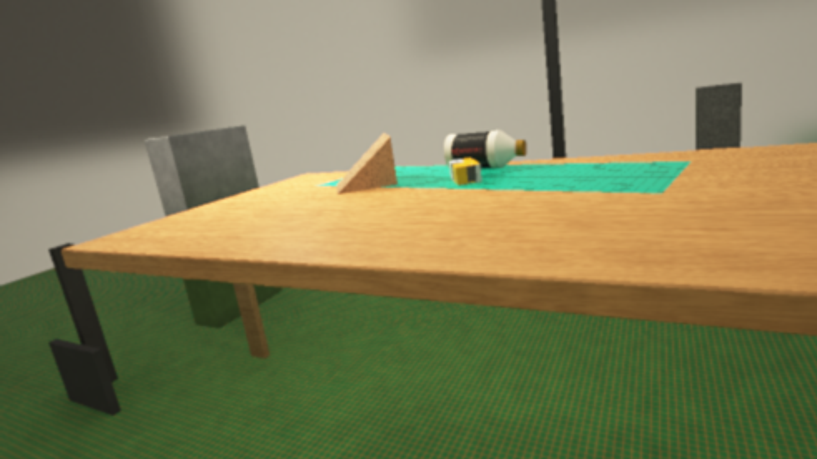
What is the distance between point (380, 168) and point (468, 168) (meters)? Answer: 0.169
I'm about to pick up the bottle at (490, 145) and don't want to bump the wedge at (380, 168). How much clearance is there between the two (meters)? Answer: 0.099
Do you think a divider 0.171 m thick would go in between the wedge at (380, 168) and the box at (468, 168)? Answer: No.
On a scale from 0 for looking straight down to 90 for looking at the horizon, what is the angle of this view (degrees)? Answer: 74
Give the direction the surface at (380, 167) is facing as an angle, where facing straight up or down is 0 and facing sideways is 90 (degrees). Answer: 89
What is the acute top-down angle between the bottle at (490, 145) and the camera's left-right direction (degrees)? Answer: 32
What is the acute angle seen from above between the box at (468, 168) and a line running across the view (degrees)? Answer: 87
